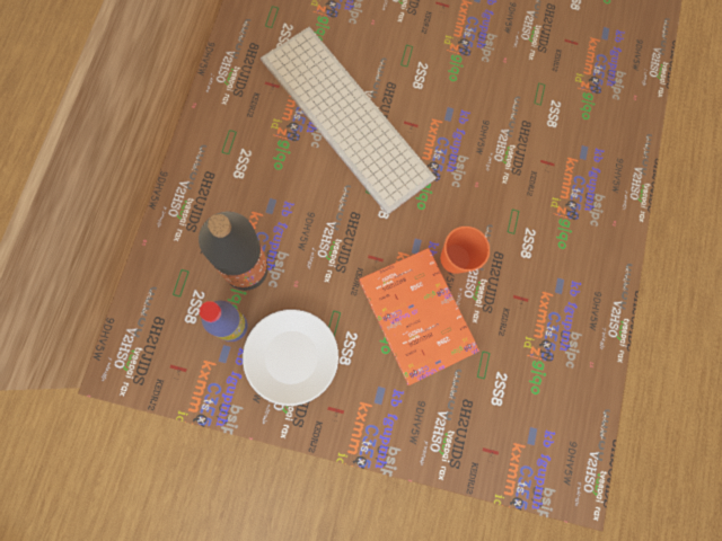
- Report the depth difference of the book at (419,316) with respect to the bottle at (223,320). [cm] Reply in plain English.
- 19.3 centimetres, approximately.
- How far away does the keyboard at (349,120) sit from the point where this was shot, in cm? Reply in plain English.
- Roughly 112.9 centimetres from the viewpoint.
- How far from the camera would you say the plate at (290,357) is, in cm? Reply in plain English.
- 103.3 centimetres.
- Depth estimate for the point at (65,182), please. [cm] Reply in plain English.
- Roughly 89.7 centimetres from the viewpoint.
- What distance is the point at (248,290) from the camera at, in cm? Reply in plain English.
- Estimated at 105.5 centimetres.
- What's the range from the camera to the point at (316,44), in cm? Reply in plain English.
- Close to 116.1 centimetres.
